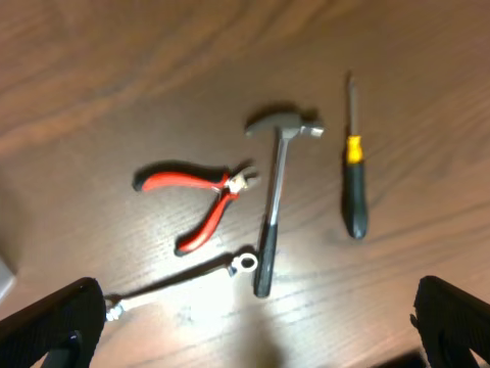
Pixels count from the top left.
### Which side of the screwdriver at (354, 208) would I tap, left or right as seen in the image, to move it closer to the pliers at (228, 184)?
right

### If you listed the objects in the order a Hebrew reader scans a line, which comes last, the screwdriver at (354, 208) or the pliers at (228, 184)?
the pliers

